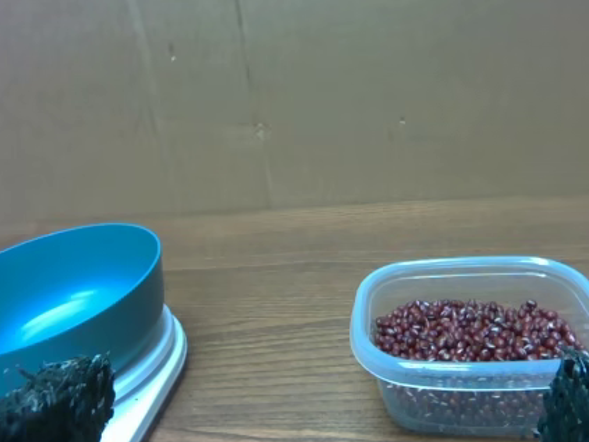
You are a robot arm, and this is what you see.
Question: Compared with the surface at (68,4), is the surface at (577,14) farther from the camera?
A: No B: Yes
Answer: A: No

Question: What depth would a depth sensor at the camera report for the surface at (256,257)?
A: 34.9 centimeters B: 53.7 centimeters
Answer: B: 53.7 centimeters

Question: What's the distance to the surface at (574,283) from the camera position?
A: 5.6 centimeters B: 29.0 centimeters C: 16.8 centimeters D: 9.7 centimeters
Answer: B: 29.0 centimeters

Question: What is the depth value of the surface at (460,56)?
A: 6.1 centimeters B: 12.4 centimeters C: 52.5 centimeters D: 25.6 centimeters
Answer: C: 52.5 centimeters

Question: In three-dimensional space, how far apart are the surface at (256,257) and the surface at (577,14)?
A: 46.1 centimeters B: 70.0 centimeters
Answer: A: 46.1 centimeters

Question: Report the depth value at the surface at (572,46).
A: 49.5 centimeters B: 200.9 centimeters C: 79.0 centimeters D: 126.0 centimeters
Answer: A: 49.5 centimeters

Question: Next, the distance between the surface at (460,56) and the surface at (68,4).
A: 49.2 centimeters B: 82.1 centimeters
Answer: A: 49.2 centimeters

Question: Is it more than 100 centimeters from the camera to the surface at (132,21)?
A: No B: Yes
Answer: A: No

